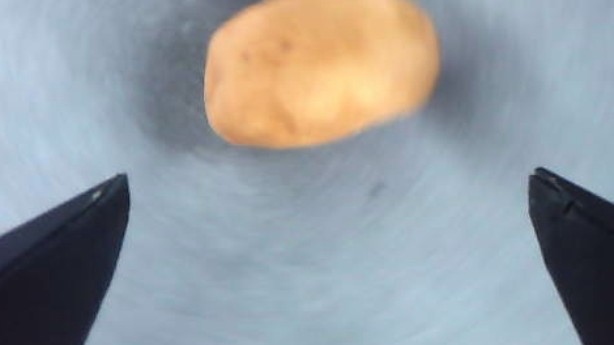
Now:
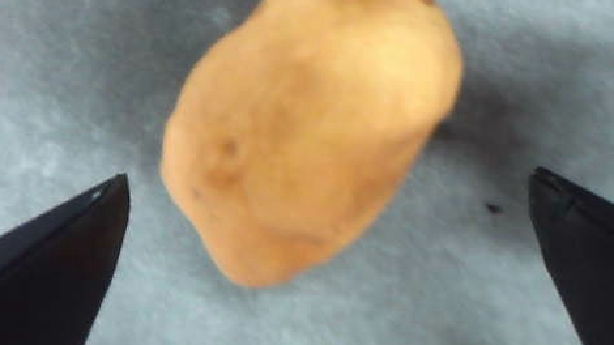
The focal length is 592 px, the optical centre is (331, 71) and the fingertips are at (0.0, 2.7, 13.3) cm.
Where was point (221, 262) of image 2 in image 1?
[224, 104]
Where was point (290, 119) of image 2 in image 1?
[336, 53]
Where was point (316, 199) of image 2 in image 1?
[316, 104]
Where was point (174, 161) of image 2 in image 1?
[246, 30]
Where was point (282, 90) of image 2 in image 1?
[341, 36]
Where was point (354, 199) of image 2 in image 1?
[336, 117]
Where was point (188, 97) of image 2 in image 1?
[281, 5]
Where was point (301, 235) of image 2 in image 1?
[288, 118]
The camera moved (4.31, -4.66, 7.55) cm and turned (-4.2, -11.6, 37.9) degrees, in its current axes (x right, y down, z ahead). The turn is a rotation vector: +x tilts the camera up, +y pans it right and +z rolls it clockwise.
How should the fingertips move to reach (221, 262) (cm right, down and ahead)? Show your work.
In image 1: (224, 104)
Lens distortion: small
Without the rotation = (224, 104) rotated by (4.2, 11.6, -37.9) degrees = (365, 83)
Parallax in y = 83 - 262 = -179 px
Pixels from centre = 83 - 71 = 12 px
Depth = (focal length * move down - pixels from centre * move ahead) / parallax = (592 * (-4.66) - 12 * 7.55) / (-179) = (-2758.72 - 90.6) / (-179) = -2849.32 / (-179) = 15.9 cm
Right of the camera = (x - centre x) * depth / focal length = (221 - 331) * 15.9 / 592 = -3.0 cm
Down from the camera = (y - centre y) * depth / focal length = (262 - 71) * 15.9 / 592 = 5.1 cm
From the fingertips = (right, down, depth) - fingertips = (-3.0, 5.1, 15.9) - (0.0, 2.7, 13.3) = (-3.0, 2.4, 2.6) cm
If I closed now, would that point be between the fingertips? no
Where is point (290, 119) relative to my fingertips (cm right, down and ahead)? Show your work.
In image 1: (336, 53)
Lens distortion: small
Without the rotation = (336, 53) rotated by (4.2, 11.6, -37.9) degrees = (423, -27)
Parallax in y = -27 - 119 = -146 px
Pixels from centre = -27 - 71 = -98 px
Depth = (focal length * move down - pixels from centre * move ahead) / parallax = (592 * (-4.66) - (-98) * 7.55) / (-146) = (-2758.72 - (-739.9)) / (-146) = -2018.82 / (-146) = 13.8 cm
Right of the camera = (x - centre x) * depth / focal length = (290 - 331) * 13.8 / 592 = -1.0 cm
Down from the camera = (y - centre y) * depth / focal length = (119 - 71) * 13.8 / 592 = 1.1 cm
From the fingertips = (right, down, depth) - fingertips = (-1.0, 1.1, 13.8) - (0.0, 2.7, 13.3) = (-1.0, -1.6, 0.5) cm
If I closed now, would that point be between the fingertips? maybe
